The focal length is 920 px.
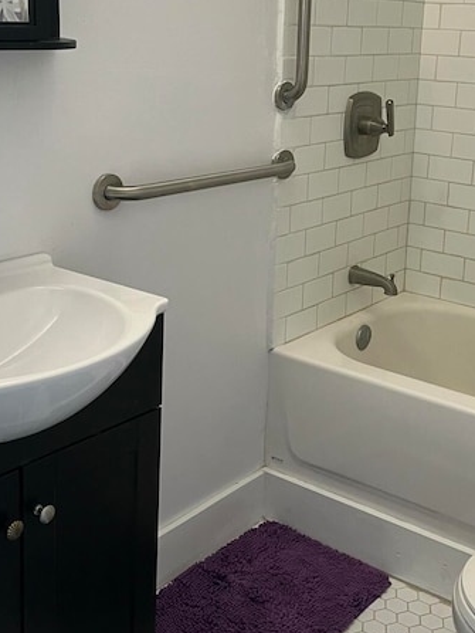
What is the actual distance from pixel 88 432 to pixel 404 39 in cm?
177

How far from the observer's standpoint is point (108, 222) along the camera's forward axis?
2016 mm

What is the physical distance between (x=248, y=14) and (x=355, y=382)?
3.19 ft

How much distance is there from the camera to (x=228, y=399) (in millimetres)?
2496

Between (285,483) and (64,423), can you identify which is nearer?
(64,423)

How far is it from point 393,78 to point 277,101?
603mm

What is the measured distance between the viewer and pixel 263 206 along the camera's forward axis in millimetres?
2439

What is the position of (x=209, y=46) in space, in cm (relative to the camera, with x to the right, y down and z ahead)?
(-7, -64, 214)

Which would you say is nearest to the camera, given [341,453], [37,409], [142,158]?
[37,409]

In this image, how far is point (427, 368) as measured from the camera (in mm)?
3001

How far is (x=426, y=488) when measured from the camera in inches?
92.3

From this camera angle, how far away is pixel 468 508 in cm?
228

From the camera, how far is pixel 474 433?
2.22m

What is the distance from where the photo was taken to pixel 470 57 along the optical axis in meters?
2.80

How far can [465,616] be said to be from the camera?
65.6 inches

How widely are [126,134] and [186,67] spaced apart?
23 cm

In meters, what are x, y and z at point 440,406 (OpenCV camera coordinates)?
(0.50, 0.22, 2.26)

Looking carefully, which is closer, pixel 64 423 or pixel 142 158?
pixel 64 423

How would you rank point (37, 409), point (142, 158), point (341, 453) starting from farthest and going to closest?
1. point (341, 453)
2. point (142, 158)
3. point (37, 409)

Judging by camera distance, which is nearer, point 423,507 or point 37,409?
point 37,409

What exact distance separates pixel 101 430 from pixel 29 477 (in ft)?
0.50

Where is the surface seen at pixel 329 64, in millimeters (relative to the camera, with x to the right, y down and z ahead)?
(254, -695, 2488)

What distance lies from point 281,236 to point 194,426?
55 cm
